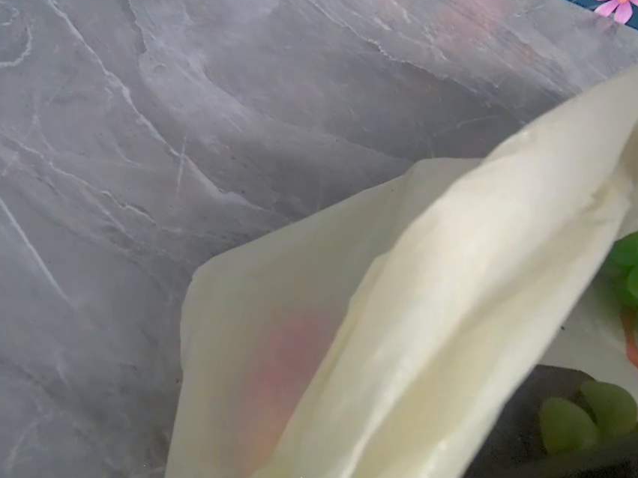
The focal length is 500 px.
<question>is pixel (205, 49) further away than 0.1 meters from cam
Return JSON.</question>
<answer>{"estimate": true}</answer>
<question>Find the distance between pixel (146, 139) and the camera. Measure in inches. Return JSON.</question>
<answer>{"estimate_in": 9.3}</answer>
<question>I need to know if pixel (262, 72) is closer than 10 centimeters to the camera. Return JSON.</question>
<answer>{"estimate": false}</answer>
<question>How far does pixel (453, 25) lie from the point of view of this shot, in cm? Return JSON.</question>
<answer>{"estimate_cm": 37.0}</answer>
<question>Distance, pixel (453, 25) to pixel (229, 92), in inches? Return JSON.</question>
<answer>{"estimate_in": 7.7}</answer>
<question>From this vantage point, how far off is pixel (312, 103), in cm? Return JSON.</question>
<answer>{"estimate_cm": 28.4}</answer>
